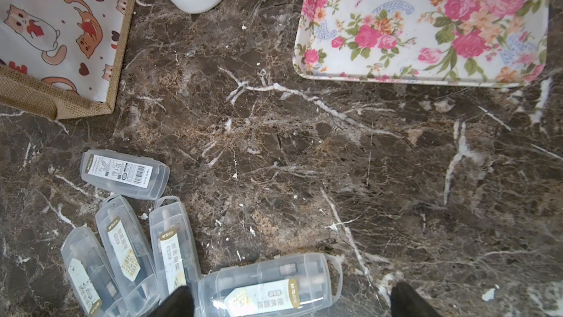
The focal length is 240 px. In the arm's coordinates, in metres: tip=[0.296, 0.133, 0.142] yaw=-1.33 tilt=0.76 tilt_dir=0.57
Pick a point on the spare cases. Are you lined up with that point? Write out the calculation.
Spare cases: at (269, 290)
Spot straight below the gripper: (334, 258)
Gap right in the picture ≈ -0.058 m
Gap up in the picture ≈ -0.027 m
Picture right, in the arm's axes = (cos(yaw), sin(yaw)) = (cos(-1.33), sin(-1.33)) = (0.238, -0.971)
Picture up, in the arm's axes = (-sin(yaw), cos(yaw)) = (0.971, 0.238)
Move = gap right · picture right + gap up · picture up = -0.058 · (0.238, -0.971) + (-0.027) · (0.971, 0.238) = (-0.040, 0.050) m
Target = tip + move = (0.296, 0.133) + (-0.040, 0.050) = (0.256, 0.183) m
Distance to move = √((-0.040)² + 0.050²) = 0.064 m
Lined up (within 0.02 m)? 0.064 ≥ 0.02, so no
